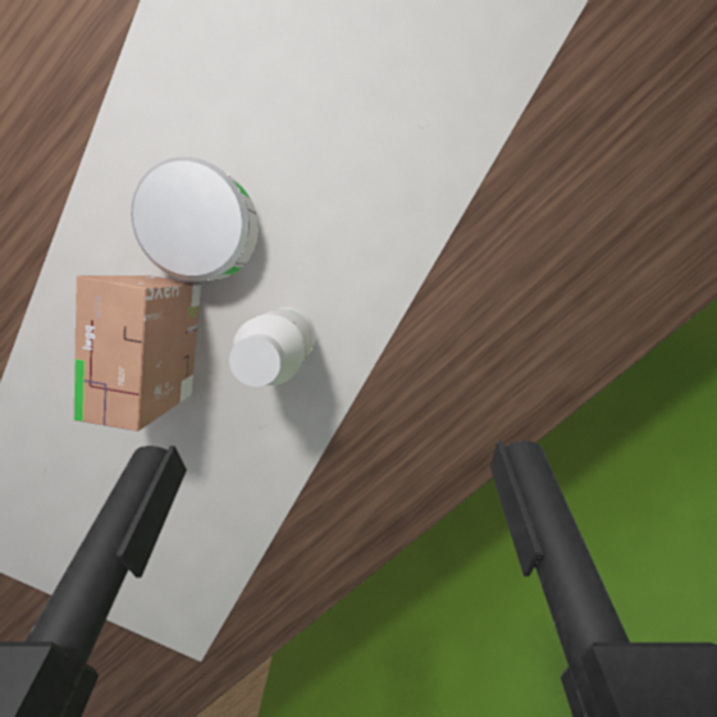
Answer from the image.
What is the distance between the camera and the can at (193, 219)?
=> approx. 10.8 inches
What distance is there between the spot at pixel (480, 225) and the can at (193, 219)?
=> approx. 8.5 inches
Which object has the greater depth, the spot at pixel (94, 225) or the bottle at (272, 347)?
=> the spot at pixel (94, 225)
Give me the range from the camera to the spot at pixel (480, 225).
=> approx. 12.0 inches
Depth to the box at (132, 347), please.
=> approx. 9.7 inches
